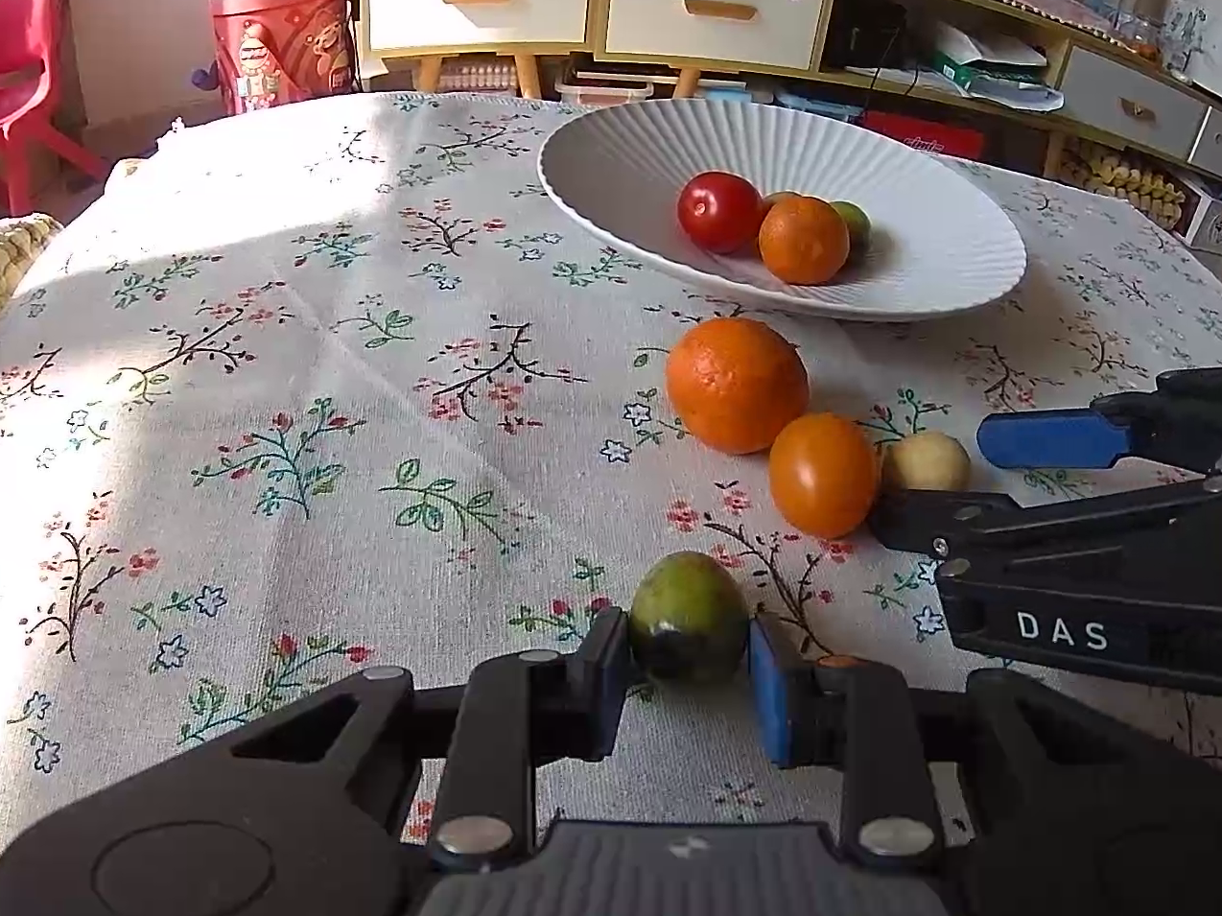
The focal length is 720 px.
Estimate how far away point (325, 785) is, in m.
0.063
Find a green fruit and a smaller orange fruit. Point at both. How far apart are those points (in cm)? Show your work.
Green fruit: pixel (690, 619), depth ≈ 14.5 cm
Smaller orange fruit: pixel (823, 467), depth ≈ 19.0 cm
Difference in the image plane ≈ 4.7 cm
Depth difference = 19.0 - 14.5 = 4.5 cm
Straight-line distance = sqrt(difference in the image plane^2 + depth difference^2) = sqrt(4.7^2 + 4.5^2) = 6.5 cm
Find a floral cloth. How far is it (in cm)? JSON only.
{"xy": [322, 402], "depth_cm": 20.7}
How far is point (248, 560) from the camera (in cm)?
16.4
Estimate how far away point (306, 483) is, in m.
0.186
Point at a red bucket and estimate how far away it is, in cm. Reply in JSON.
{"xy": [279, 34], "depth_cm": 86.6}
